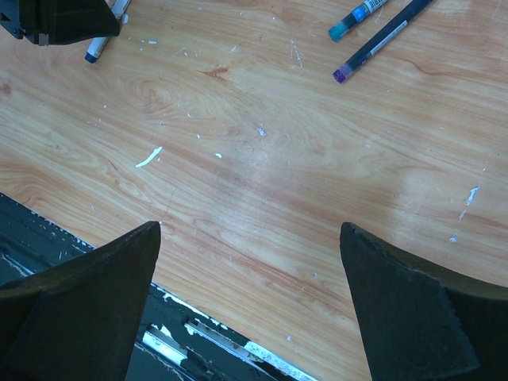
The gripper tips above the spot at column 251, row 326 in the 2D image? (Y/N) Y.
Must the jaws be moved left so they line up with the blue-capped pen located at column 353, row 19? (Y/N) N
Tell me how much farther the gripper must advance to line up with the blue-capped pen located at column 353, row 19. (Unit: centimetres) 15.5 centimetres along the approach axis.
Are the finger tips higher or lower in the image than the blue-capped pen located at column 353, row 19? In the image, the finger tips appear lower than the blue-capped pen located at column 353, row 19.
